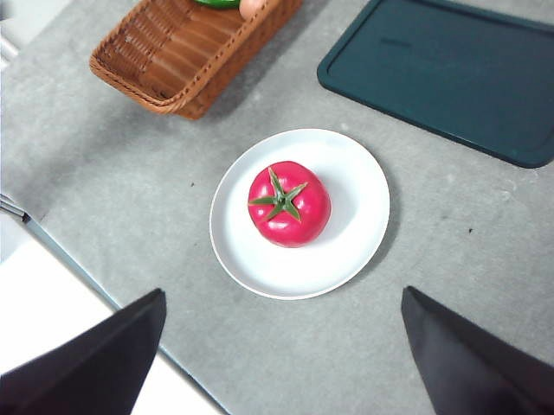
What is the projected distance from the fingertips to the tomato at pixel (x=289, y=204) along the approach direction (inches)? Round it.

8 in

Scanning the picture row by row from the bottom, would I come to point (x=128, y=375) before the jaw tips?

yes

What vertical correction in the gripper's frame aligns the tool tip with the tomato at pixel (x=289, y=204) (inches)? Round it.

2 in down

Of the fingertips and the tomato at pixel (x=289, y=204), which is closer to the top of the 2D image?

the tomato at pixel (x=289, y=204)

